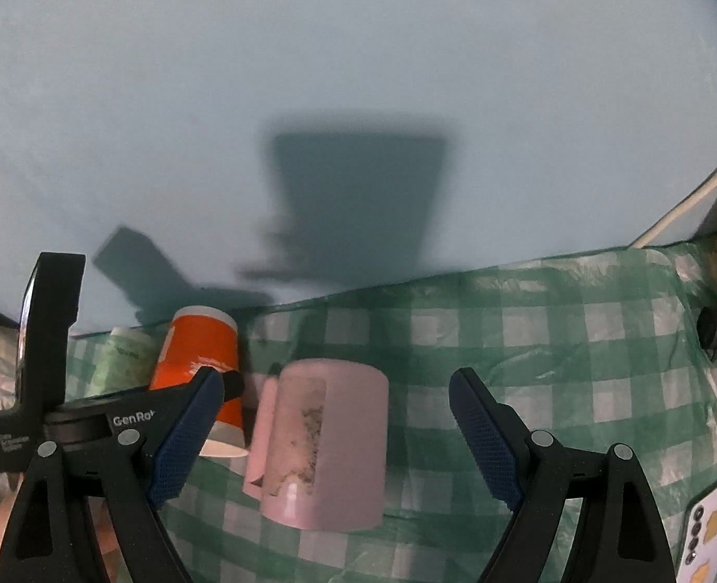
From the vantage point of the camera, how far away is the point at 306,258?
0.216 meters

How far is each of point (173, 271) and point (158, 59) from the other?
17.2 cm

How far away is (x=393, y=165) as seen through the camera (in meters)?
0.147

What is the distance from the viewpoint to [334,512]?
0.129 meters

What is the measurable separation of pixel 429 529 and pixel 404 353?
0.128 metres

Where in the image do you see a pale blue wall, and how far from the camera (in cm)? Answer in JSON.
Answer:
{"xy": [350, 106], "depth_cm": 11.6}

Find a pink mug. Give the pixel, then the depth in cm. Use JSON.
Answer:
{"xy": [324, 439], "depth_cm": 14.6}

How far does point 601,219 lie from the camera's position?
17.5 cm

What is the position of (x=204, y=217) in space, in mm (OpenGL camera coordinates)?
(-91, 44, -172)

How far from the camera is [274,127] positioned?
4.84 inches

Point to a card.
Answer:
[708,537]

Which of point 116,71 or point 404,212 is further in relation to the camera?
point 404,212

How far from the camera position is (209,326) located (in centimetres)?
22.7

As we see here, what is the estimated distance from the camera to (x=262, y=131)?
124mm

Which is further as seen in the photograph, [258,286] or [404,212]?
[258,286]

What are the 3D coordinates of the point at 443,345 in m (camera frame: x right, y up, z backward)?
(0.060, -0.038, -0.221)

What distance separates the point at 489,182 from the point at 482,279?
9.3 cm

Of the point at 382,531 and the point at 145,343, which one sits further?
the point at 145,343

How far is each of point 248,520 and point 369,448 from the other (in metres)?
0.139

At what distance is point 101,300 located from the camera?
0.262 metres

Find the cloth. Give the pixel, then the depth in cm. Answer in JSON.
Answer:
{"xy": [533, 346], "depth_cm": 20.0}
